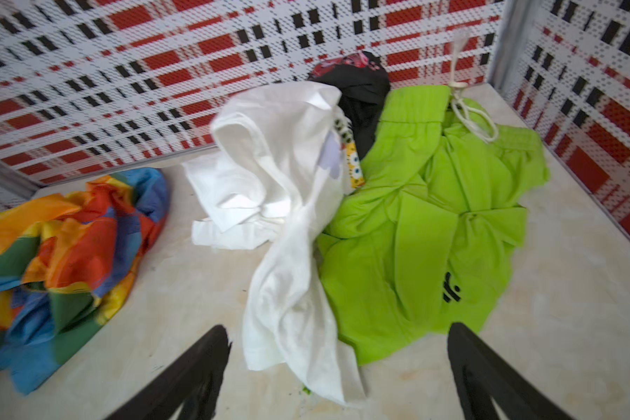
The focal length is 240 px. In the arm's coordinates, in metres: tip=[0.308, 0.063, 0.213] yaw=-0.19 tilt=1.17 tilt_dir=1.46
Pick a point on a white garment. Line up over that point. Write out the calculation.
White garment: at (274, 174)
Where the gripper would land: (374, 385)
Gap right in the picture ~ -0.061 m
Gap up in the picture ~ 0.131 m
Picture right, in the arm's axes = (cos(yaw), sin(yaw)) = (cos(-0.19), sin(-0.19)) = (0.982, -0.189)
Picture up, in the arm's axes = (-sin(yaw), cos(yaw)) = (0.189, 0.982)
Move = gap right * picture right + gap up * picture up = -0.061 * (0.982, -0.189) + 0.131 * (0.189, 0.982) = (-0.035, 0.140) m
New position = tip + move = (0.308, 0.063) + (-0.035, 0.140) = (0.273, 0.203) m
Length of the move = sqrt((-0.035)**2 + 0.140**2) = 0.144 m
Lined up before the move (within 0.02 m)? 0.144 >= 0.02, so no
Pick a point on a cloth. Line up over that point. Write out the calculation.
Cloth: at (419, 240)
Where the gripper would land: (374, 385)
Gap right in the picture ~ 0.070 m
Gap up in the picture ~ 0.125 m
Picture right, in the arm's axes = (cos(yaw), sin(yaw)) = (cos(-0.19), sin(-0.19)) = (0.982, -0.189)
Picture up, in the arm's axes = (-sin(yaw), cos(yaw)) = (0.189, 0.982)
Move = gap right * picture right + gap up * picture up = 0.070 * (0.982, -0.189) + 0.125 * (0.189, 0.982) = (0.092, 0.110) m
New position = tip + move = (0.308, 0.063) + (0.092, 0.110) = (0.400, 0.173) m
Length of the move = sqrt(0.092**2 + 0.110**2) = 0.143 m
Lined up before the move (within 0.02 m)? 0.143 >= 0.02, so no
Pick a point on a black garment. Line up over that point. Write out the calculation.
Black garment: at (356, 72)
Where the gripper would land: (374, 385)
Gap right in the picture ~ 0.020 m, after correcting for the viewing angle (in raw pixels, the point is left of the landing spot)
Gap up in the picture ~ 0.308 m
Picture right, in the arm's axes = (cos(yaw), sin(yaw)) = (cos(-0.19), sin(-0.19)) = (0.982, -0.189)
Picture up, in the arm's axes = (-sin(yaw), cos(yaw)) = (0.189, 0.982)
Move = gap right * picture right + gap up * picture up = 0.020 * (0.982, -0.189) + 0.308 * (0.189, 0.982) = (0.078, 0.299) m
New position = tip + move = (0.308, 0.063) + (0.078, 0.299) = (0.386, 0.362) m
Length of the move = sqrt(0.078**2 + 0.299**2) = 0.309 m
Lined up before the move (within 0.02 m)? 0.309 >= 0.02, so no
